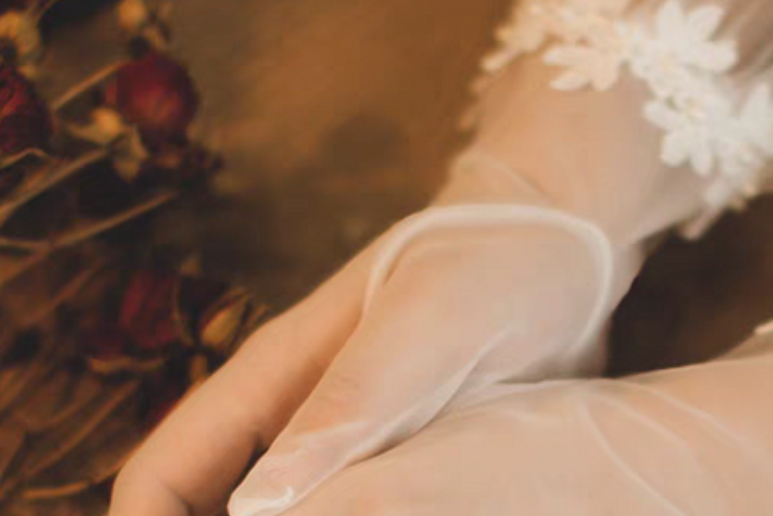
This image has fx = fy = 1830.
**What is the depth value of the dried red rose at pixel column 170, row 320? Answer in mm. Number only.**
383

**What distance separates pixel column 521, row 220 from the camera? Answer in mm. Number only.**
394

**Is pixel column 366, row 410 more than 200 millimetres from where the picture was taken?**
Yep.

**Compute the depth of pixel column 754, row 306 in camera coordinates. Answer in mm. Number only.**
441

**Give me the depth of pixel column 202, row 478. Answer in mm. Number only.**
364

